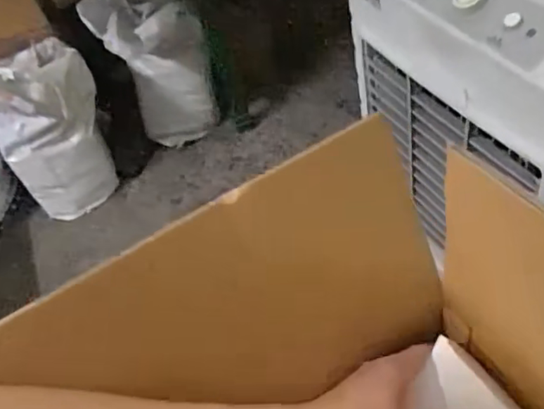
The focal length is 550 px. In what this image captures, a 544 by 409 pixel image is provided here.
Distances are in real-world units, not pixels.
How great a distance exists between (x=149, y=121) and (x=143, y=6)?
13.27 inches

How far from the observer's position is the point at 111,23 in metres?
1.51

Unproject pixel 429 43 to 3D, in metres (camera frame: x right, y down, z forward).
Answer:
(0.219, -0.221, 0.725)

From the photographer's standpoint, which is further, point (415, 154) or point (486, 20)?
point (415, 154)

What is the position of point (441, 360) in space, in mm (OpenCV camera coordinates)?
(148, 133, 452)

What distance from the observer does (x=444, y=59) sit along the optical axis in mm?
709

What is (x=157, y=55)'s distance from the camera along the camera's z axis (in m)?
1.68

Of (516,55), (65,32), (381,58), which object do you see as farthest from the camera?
(65,32)

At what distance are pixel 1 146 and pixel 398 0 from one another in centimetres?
121.6

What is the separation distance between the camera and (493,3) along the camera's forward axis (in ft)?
2.06

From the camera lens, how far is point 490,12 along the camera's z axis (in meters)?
0.63

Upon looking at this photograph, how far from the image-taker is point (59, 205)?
5.554 ft

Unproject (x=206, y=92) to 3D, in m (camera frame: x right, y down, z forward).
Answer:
(-0.180, -0.343, 1.745)

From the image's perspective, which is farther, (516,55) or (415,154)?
(415,154)

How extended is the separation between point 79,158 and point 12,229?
29.9cm

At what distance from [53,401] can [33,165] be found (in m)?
1.36

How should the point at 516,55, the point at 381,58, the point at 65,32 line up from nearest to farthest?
1. the point at 516,55
2. the point at 381,58
3. the point at 65,32

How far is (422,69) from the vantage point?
772mm

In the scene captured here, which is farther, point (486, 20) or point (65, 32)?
point (65, 32)

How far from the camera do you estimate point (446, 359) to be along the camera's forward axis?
1.475ft

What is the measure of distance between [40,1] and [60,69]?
422 millimetres

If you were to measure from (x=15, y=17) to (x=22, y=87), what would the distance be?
1.385ft

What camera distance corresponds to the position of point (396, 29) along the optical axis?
0.77 metres
